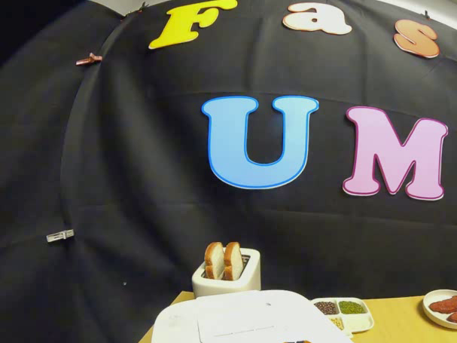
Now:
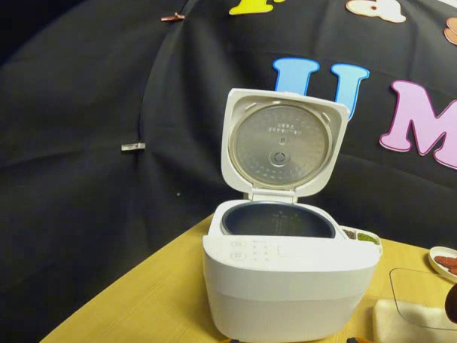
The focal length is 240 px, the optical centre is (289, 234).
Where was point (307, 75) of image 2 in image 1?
[245, 116]
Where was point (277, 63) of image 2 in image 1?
[207, 106]
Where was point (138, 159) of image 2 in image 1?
[69, 250]
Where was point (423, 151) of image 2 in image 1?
[393, 189]
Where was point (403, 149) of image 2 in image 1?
[372, 192]
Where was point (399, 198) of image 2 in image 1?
[376, 248]
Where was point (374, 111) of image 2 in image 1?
[331, 151]
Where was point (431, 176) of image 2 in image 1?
[405, 215]
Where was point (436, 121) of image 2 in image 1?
[402, 150]
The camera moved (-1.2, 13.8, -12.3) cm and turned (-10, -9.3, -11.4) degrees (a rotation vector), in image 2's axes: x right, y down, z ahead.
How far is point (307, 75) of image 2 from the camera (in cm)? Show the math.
Same point in image 1: (245, 116)
Lens distortion: too large to triangulate
Estimated depth ~ 66.0 cm
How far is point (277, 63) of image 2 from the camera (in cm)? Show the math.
Same point in image 1: (207, 106)
Lens distortion: too large to triangulate
Estimated depth ~ 64.9 cm
